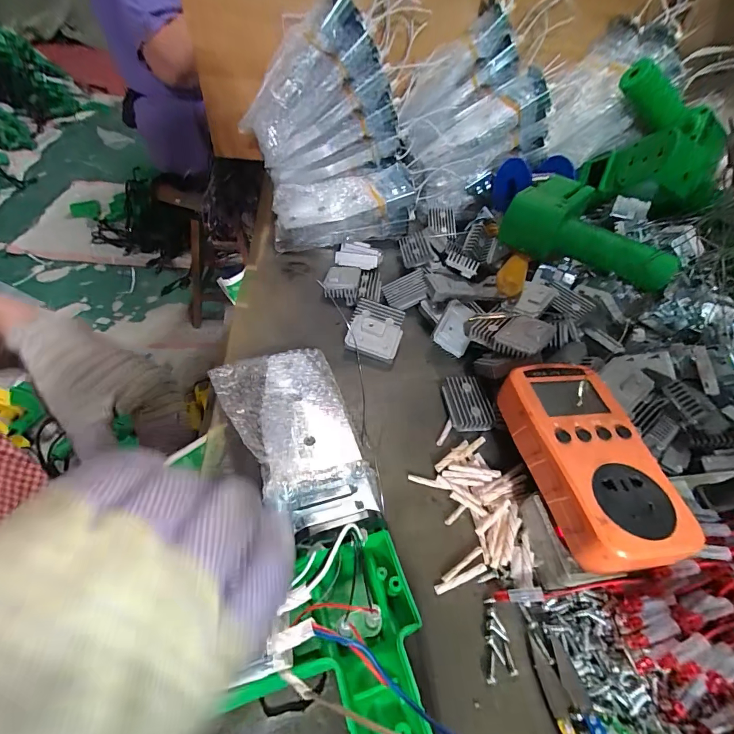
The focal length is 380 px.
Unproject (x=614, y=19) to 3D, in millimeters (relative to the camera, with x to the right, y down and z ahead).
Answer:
(316, -444, 492)

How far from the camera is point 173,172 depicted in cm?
89.4

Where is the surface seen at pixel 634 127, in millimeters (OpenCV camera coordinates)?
(321, -288, 461)

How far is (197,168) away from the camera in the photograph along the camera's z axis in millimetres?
763

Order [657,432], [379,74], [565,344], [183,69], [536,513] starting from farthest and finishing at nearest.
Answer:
[183,69]
[379,74]
[565,344]
[657,432]
[536,513]

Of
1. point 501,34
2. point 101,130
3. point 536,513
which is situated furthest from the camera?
point 101,130

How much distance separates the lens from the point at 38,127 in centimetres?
187.3

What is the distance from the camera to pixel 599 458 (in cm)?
22.2

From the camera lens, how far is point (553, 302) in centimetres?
33.7

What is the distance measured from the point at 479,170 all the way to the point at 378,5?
0.665 feet

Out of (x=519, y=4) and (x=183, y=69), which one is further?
(x=183, y=69)

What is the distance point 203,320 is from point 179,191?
1.829ft

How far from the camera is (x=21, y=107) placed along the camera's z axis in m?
1.87

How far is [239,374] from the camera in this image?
0.30 meters

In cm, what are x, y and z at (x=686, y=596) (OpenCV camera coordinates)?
(17.1, 12.3, 20.6)

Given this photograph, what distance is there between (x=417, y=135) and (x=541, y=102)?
145 millimetres

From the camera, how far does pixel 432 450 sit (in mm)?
288

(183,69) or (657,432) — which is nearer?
(657,432)

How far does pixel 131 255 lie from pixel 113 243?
0.11 metres

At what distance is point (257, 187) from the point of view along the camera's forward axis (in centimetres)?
74.1

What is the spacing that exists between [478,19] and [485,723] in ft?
2.21

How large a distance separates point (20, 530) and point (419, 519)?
20.5 centimetres

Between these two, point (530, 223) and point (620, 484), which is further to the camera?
point (530, 223)
